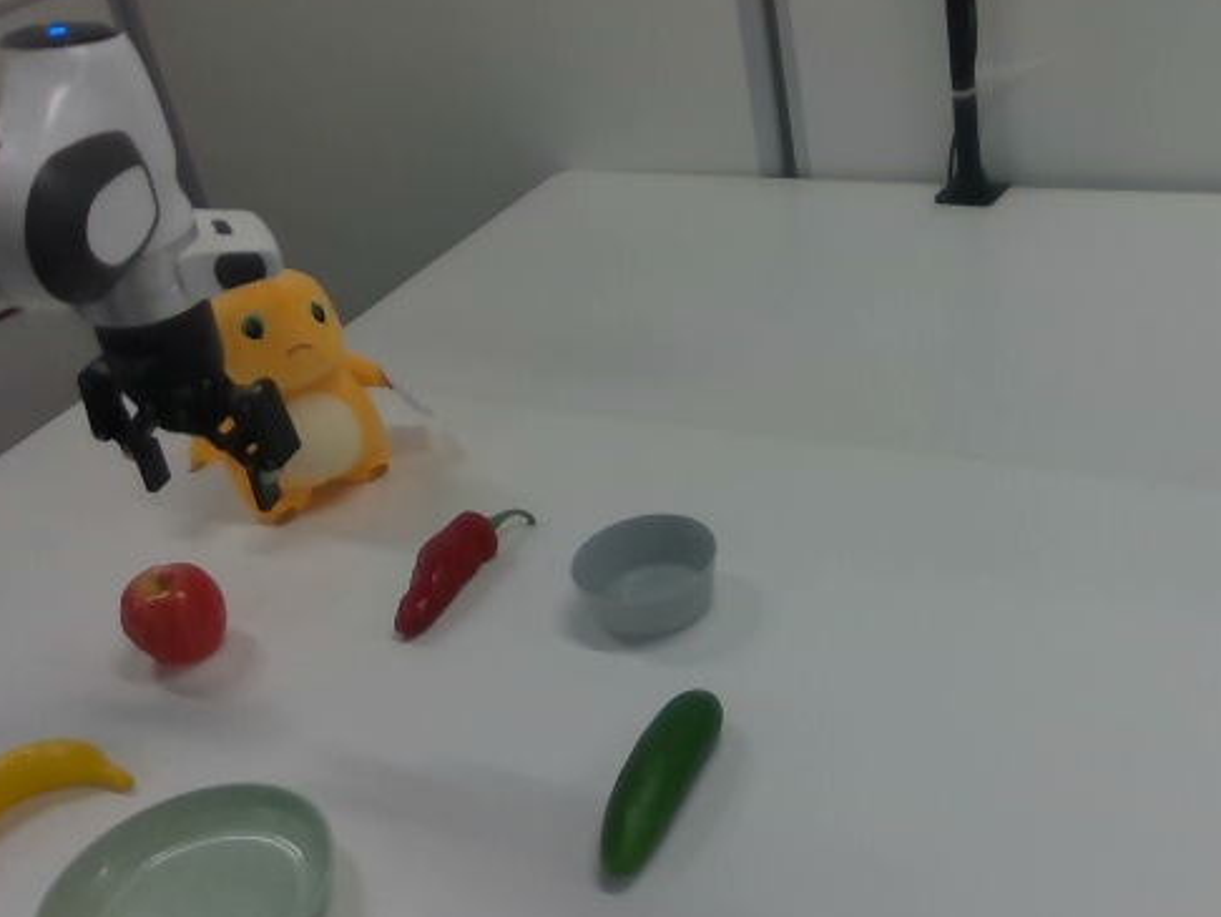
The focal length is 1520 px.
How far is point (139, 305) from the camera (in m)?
0.969
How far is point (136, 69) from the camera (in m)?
0.912
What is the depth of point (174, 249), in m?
0.965
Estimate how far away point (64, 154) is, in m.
0.850
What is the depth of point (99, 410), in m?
1.078
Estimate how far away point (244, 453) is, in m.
1.062
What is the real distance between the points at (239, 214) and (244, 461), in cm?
16.9
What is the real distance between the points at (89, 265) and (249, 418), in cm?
19.6
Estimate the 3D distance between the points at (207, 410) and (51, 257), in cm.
21.7
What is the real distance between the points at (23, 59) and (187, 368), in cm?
22.0
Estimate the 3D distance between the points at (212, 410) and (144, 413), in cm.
5.1
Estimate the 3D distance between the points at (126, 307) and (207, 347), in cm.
6.6
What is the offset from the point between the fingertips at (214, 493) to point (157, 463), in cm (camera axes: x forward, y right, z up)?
0.0, -4.2, 2.2
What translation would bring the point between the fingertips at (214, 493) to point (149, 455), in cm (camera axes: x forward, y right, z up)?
-0.9, -4.4, 2.7
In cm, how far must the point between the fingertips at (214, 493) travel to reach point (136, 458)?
5.9
